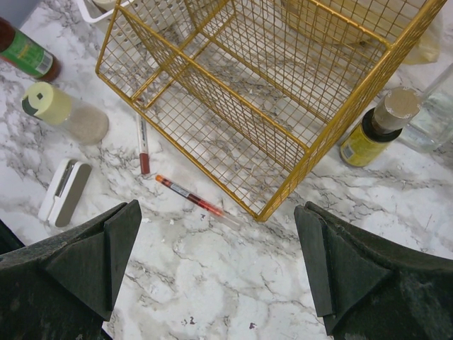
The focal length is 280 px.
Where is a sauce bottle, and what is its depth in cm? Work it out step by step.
Position in the image: (19, 49)
Edge pixels: (14, 65), (33, 40)
Size in the image = √((33 - 14)² + (65 - 40)²) = 31 px
Physical size ≈ 4.9 cm
Depth = focal length · physical size / size in the image = 280 · 4.9 / 31 = 44.3 cm
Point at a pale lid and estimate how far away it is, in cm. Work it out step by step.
Position in the image: (44, 102)
Edge pixels: (39, 118), (55, 88)
Size in the image = √((55 - 39)² + (118 - 88)²) = 34 px
Physical size ≈ 4.3 cm
Depth = focal length · physical size / size in the image = 280 · 4.3 / 34 = 35.4 cm
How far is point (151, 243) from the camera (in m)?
0.40
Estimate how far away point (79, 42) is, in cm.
49.4
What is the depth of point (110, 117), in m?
0.45
